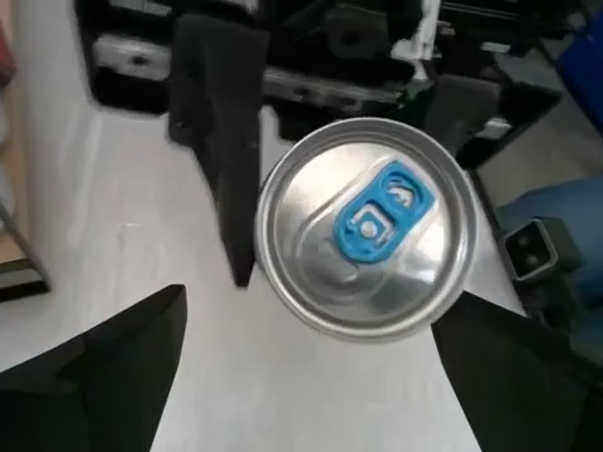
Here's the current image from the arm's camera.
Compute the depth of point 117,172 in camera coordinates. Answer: 0.34 metres
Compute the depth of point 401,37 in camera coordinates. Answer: 0.16 metres
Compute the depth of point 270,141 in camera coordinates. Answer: 0.39 metres
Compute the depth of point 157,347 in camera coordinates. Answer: 0.08 metres
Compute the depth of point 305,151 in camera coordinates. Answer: 0.10 metres
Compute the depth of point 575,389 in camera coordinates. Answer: 0.06 metres
